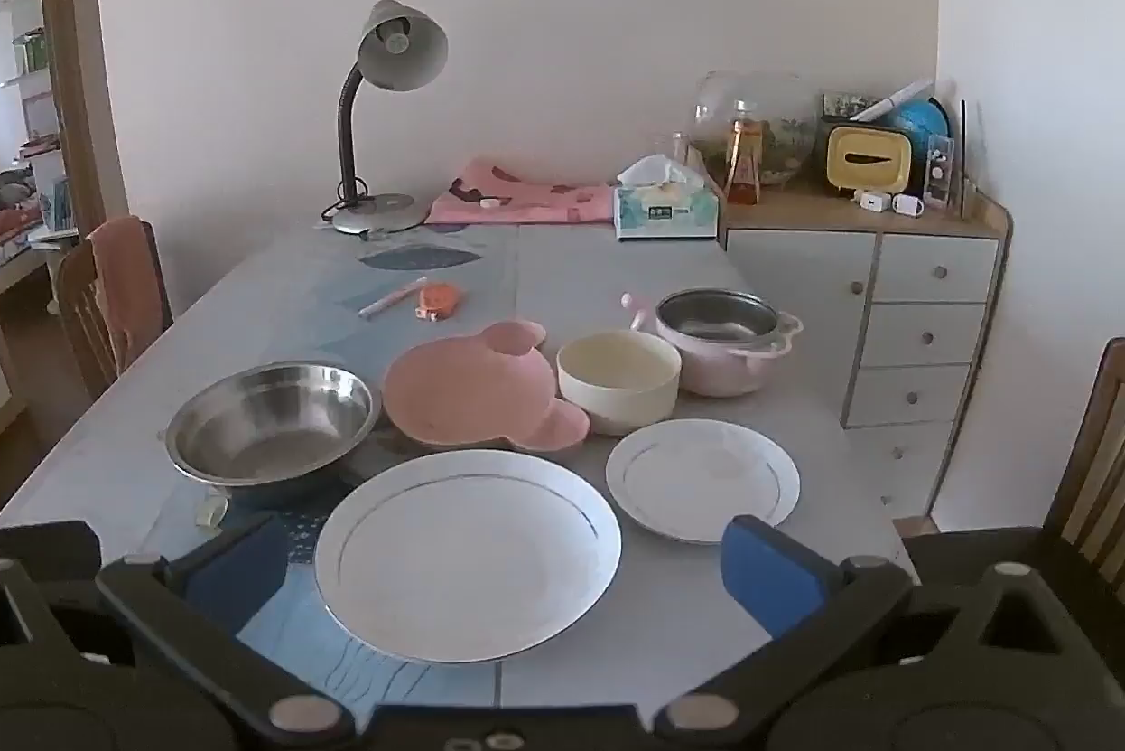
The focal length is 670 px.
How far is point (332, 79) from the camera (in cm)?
125.8
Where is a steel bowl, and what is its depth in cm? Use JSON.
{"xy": [262, 434], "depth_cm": 59.1}
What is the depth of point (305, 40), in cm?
121.9
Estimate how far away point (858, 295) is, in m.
1.072
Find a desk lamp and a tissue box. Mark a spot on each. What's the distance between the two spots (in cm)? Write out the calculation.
Desk lamp: at (403, 46), depth ≈ 95.9 cm
Tissue box: at (664, 210), depth ≈ 99.8 cm
Gap in the image plane ≈ 47.9 cm
Depth gap = 99.8 - 95.9 = 3.9 cm
Straight-line distance = √(gap in the image plane² + depth gap²) = √(47.9² + 3.9²) = 48.1 cm
